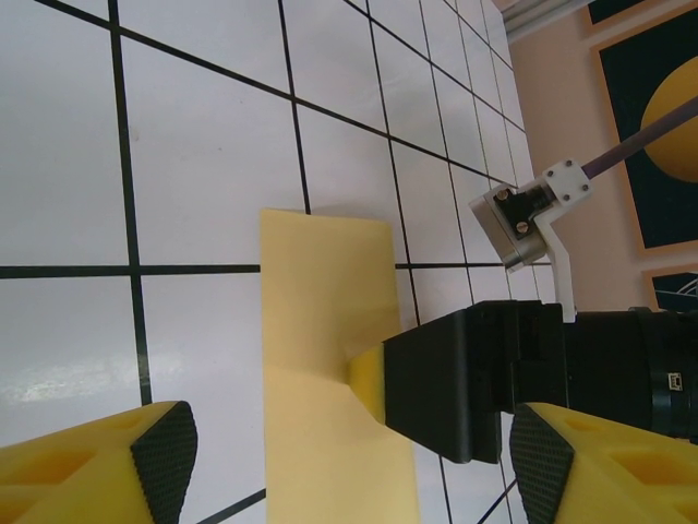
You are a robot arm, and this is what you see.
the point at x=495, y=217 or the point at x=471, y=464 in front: the point at x=495, y=217
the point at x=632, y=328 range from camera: 18.7cm
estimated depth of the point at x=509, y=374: 16.8cm
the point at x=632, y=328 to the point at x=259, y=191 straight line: 18.4cm
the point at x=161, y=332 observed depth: 16.7cm
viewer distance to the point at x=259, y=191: 21.8cm
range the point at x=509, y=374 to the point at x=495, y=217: 8.4cm
